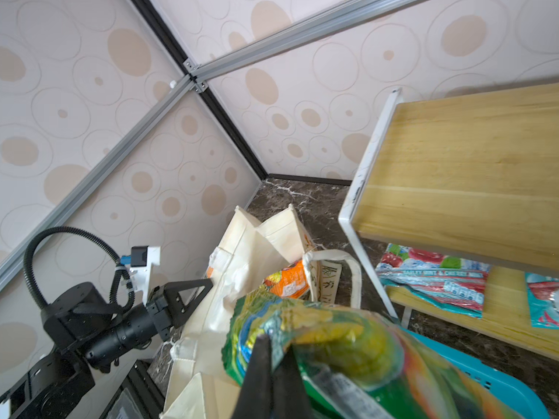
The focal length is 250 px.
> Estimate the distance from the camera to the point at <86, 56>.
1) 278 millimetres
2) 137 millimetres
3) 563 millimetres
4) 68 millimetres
3
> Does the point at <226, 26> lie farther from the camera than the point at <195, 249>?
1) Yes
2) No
2
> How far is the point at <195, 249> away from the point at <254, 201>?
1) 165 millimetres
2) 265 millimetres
2
